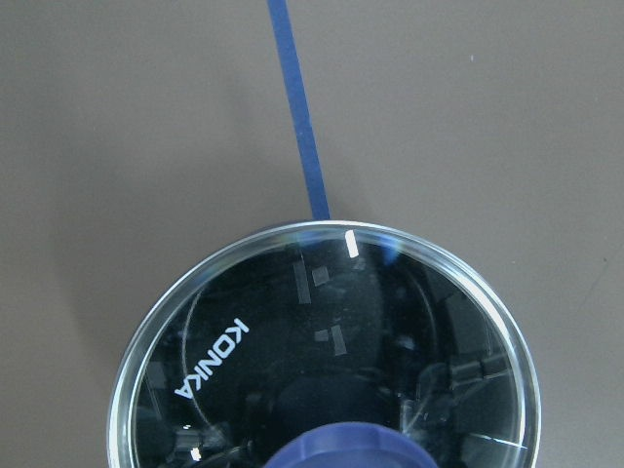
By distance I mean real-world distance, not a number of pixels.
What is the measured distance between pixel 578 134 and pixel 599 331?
0.123 meters

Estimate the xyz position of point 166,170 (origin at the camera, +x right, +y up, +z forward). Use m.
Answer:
(-0.081, 0.037, 0.253)

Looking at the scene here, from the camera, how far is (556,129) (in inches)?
10.43

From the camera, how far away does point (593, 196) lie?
0.890ft

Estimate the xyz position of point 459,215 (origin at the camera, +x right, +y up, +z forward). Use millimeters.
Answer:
(87, 12, 267)

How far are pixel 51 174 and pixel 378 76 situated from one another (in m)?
0.189

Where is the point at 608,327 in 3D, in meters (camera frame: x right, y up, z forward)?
(0.186, -0.057, 0.282)

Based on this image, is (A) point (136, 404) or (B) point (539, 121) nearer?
(A) point (136, 404)

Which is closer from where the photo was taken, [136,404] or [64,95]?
[136,404]

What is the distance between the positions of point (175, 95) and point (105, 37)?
1.83 inches

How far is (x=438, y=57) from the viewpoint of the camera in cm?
25.5

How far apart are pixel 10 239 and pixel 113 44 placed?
0.400ft

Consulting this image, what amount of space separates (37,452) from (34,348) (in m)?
0.065

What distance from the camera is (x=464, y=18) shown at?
0.254 metres

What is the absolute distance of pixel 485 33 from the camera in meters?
0.255

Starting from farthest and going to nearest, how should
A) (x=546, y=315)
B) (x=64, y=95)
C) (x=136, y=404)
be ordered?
(x=546, y=315) → (x=64, y=95) → (x=136, y=404)

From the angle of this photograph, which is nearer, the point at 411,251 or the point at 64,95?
the point at 411,251

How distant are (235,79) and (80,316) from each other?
0.161 m

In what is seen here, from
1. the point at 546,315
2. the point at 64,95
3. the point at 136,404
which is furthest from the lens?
the point at 546,315

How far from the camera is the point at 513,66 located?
0.849ft

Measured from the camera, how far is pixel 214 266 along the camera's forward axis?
0.204 m

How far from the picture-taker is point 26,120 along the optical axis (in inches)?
9.62

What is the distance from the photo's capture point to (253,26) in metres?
0.247
